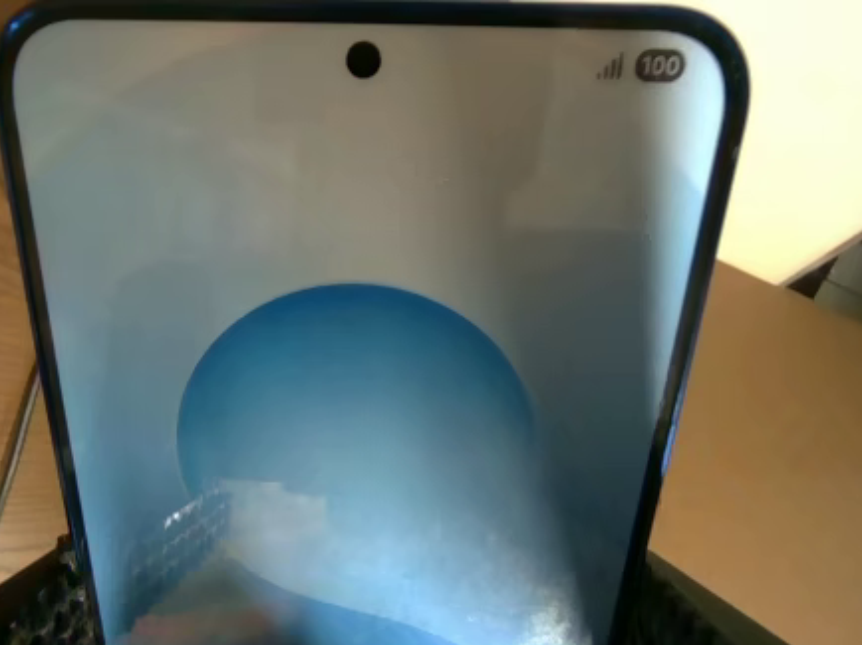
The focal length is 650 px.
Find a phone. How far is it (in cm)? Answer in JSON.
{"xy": [368, 205], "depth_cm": 6.9}
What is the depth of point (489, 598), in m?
0.086
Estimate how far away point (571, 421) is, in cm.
7.6
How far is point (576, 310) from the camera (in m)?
0.071
